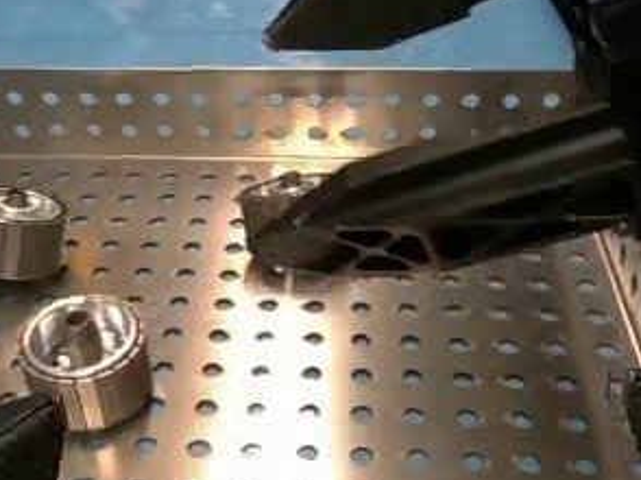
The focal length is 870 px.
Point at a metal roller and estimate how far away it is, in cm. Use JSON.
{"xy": [83, 356], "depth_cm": 23.8}
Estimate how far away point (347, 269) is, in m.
0.205
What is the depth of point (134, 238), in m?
0.310
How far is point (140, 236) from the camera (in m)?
0.311
